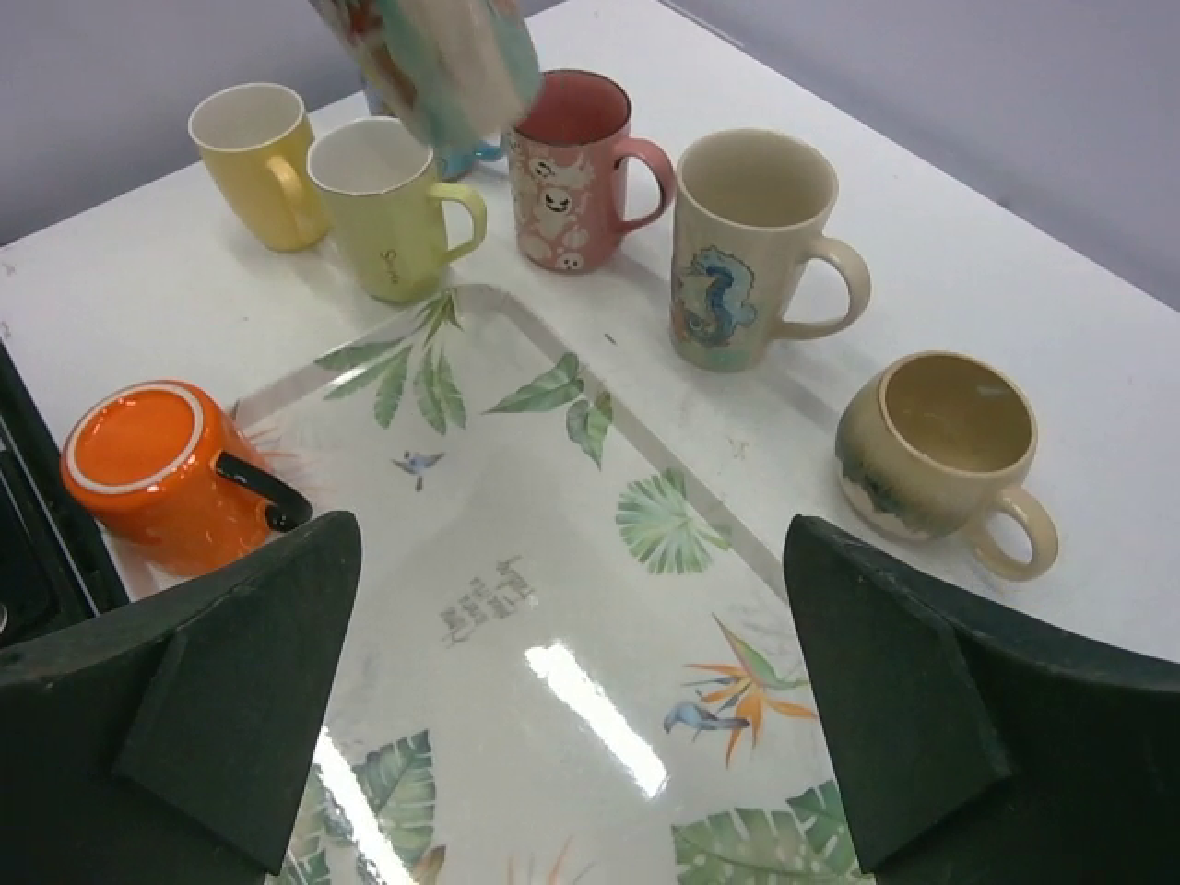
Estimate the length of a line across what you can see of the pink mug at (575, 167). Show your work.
Physical size ≈ 10.8 cm
Edge pixels: (515, 217), (630, 122)
Size in pixels = √((630 − 515)² + (217 − 122)²) = 149 px
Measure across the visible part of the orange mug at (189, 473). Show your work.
Physical size ≈ 8.4 cm
Edge pixels: (125, 539), (235, 428)
Size in pixels = √((235 − 125)² + (539 − 428)²) = 156 px
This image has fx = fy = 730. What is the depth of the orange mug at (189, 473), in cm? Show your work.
Distance from the camera = focal length × physical size / size in pixels = 730 × 8.4 / 156 = 39.3 cm
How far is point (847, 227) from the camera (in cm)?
60.1
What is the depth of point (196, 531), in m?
0.40
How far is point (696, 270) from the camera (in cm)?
43.7
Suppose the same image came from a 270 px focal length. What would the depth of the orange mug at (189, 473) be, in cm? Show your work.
Distance from the camera = focal length × physical size / size in pixels = 270 × 8.4 / 156 = 14.5 cm
